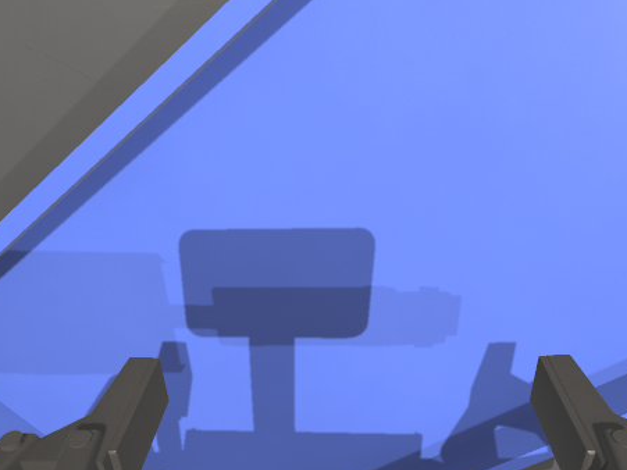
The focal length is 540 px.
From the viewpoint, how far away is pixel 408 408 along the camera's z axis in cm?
18.7

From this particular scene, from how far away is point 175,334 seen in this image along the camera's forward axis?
0.184 metres

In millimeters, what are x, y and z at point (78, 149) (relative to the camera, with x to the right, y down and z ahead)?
(-60, -21, 141)

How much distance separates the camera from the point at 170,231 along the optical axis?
16.6 cm

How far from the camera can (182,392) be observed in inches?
7.69

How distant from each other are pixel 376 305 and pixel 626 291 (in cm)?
7.4

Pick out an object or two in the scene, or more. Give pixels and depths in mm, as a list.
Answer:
- tray [408, 221]: 156 mm

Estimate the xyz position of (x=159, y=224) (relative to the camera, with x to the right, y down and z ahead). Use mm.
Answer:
(-47, -3, 165)

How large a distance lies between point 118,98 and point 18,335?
9.7 centimetres

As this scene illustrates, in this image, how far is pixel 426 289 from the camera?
0.541ft

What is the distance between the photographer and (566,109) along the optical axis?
0.452 ft

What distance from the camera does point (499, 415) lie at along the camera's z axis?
0.184 metres

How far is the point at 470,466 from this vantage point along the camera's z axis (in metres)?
0.182

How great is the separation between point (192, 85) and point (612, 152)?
0.363ft
